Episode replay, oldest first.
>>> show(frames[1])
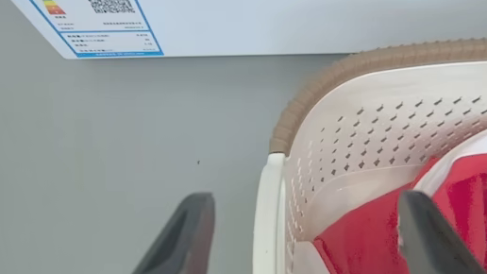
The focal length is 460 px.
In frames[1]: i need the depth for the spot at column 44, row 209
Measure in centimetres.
38.3 centimetres

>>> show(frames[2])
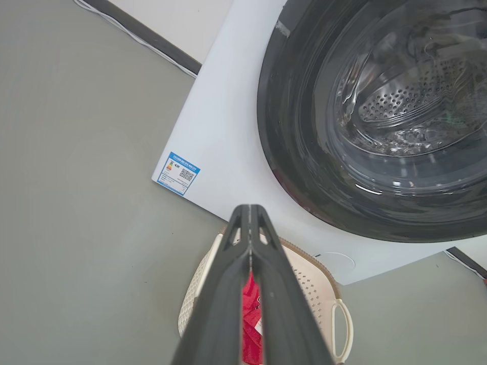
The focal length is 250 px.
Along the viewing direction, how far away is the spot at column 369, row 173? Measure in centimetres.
42.6 centimetres

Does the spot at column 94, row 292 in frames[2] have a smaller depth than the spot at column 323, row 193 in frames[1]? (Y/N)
N

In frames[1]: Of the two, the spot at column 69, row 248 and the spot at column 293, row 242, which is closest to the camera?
The spot at column 293, row 242

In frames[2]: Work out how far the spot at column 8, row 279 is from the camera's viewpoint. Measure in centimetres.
37.9 centimetres

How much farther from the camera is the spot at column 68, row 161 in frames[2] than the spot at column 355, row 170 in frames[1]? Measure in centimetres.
18.6 centimetres

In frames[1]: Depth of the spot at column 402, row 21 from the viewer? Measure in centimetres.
30.7 centimetres

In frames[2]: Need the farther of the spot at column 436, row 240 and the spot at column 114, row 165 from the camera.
The spot at column 114, row 165

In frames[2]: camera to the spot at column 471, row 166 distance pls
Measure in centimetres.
37.6 centimetres

